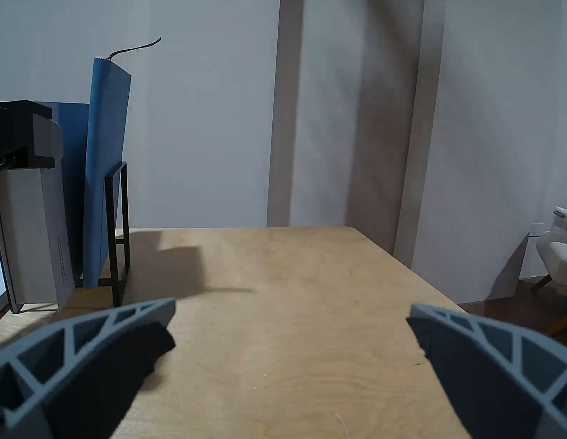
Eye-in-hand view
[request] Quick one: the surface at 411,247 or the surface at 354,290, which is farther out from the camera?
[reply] the surface at 411,247
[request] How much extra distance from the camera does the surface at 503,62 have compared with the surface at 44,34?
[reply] ~0.35 metres
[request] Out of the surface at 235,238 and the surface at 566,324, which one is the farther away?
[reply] the surface at 566,324
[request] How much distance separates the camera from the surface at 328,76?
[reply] ~1.61 metres
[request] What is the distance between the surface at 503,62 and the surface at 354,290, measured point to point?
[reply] ~1.81 metres
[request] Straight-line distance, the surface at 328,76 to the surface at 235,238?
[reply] ~1.29 metres
